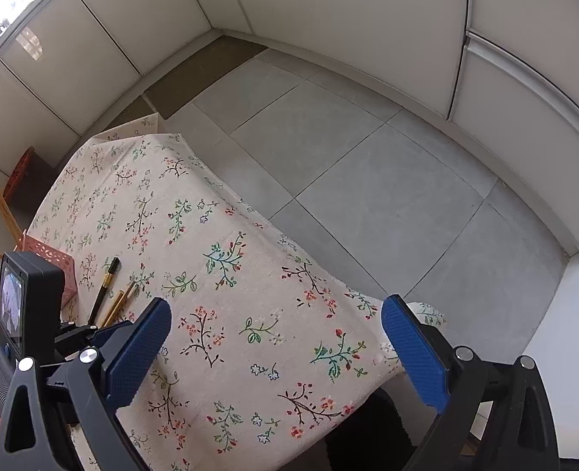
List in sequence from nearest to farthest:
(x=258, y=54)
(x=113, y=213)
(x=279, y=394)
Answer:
(x=279, y=394) < (x=113, y=213) < (x=258, y=54)

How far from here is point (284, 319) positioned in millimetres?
204

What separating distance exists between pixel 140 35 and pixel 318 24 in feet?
2.636

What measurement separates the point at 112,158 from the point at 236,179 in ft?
1.001

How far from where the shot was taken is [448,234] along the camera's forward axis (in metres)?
0.438

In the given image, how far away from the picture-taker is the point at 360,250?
47.6 centimetres

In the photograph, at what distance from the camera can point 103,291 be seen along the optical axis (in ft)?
0.851

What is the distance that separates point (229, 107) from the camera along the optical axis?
0.725 m

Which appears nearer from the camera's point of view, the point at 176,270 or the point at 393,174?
the point at 176,270

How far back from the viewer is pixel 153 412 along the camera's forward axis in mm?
194

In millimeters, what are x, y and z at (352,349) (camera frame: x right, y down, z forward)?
(49, 87, 183)

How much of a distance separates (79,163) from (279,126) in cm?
49.0

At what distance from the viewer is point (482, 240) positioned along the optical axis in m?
0.413

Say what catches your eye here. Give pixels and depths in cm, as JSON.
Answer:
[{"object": "pink holder", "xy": [57, 256], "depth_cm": 27.3}, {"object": "chopstick group", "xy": [106, 281], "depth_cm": 26.2}]

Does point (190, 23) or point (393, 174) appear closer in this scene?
point (393, 174)

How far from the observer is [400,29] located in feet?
1.093

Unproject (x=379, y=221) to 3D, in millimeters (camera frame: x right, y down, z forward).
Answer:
(176, -27, 486)

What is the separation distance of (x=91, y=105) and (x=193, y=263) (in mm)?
1125
